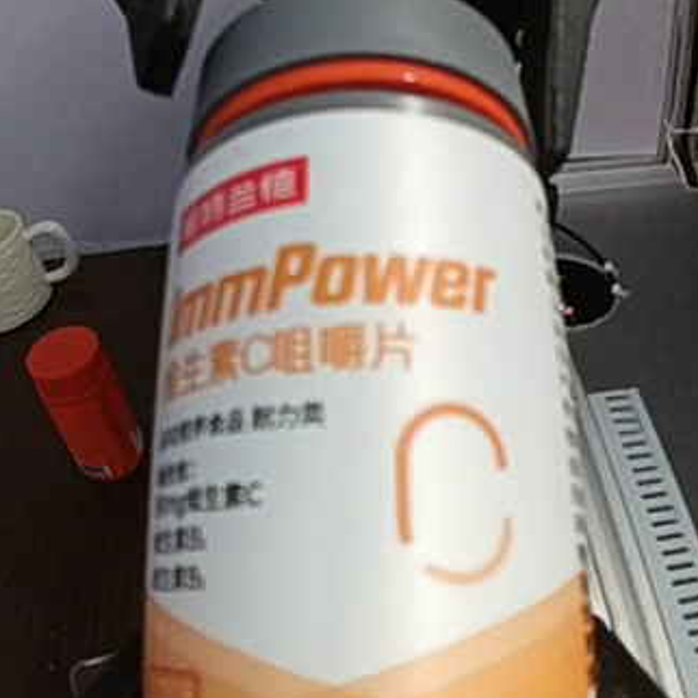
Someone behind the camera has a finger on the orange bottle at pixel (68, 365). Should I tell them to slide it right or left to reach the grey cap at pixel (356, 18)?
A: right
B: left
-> A: right
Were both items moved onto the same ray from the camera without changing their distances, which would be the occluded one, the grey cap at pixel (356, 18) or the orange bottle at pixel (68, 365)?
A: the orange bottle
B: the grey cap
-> A: the orange bottle
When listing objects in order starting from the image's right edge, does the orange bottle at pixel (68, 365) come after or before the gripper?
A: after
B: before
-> A: after
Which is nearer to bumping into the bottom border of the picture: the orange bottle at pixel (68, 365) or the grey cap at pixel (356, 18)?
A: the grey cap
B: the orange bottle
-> B: the orange bottle
